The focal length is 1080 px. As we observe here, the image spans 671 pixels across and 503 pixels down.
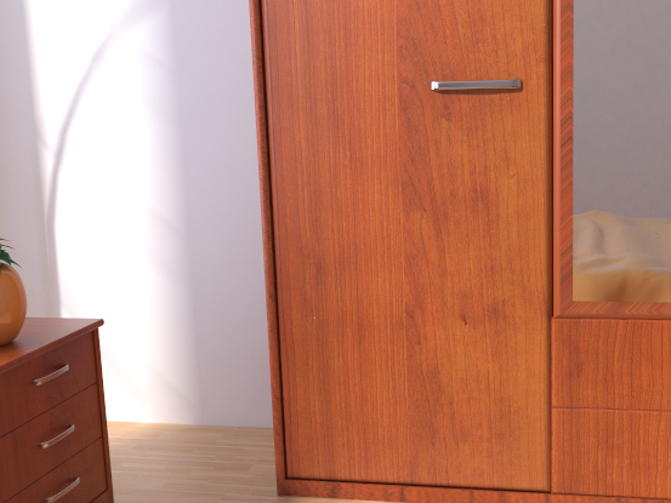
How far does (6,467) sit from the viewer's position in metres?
2.05

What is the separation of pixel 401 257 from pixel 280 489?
0.61 m

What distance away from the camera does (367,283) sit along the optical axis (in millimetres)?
2297

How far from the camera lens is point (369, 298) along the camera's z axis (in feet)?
7.55

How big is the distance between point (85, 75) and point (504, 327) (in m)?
1.36

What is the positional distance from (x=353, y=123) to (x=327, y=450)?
73 centimetres

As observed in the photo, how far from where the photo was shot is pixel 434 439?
2.31 metres

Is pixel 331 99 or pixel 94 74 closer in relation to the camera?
pixel 331 99

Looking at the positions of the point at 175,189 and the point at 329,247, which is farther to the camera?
the point at 175,189

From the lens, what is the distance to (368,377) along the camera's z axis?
91.8 inches

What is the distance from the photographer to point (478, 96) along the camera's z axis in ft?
7.12

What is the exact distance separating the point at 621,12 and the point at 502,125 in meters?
0.31

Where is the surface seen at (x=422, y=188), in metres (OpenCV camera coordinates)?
(0.18, -0.13, 2.23)

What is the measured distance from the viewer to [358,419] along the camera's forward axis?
7.72 feet

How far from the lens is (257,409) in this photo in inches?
115

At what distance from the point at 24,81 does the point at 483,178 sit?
1394 millimetres

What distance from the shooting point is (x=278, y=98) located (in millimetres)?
2286

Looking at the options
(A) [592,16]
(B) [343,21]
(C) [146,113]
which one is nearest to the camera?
(A) [592,16]

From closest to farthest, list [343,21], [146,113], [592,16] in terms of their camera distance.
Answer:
[592,16] → [343,21] → [146,113]

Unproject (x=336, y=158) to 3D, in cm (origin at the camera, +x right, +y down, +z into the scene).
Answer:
(0, -20, 227)

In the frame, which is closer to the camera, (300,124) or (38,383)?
(38,383)

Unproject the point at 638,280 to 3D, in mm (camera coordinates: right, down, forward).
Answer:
(610, 58, 2135)

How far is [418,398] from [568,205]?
0.53 meters
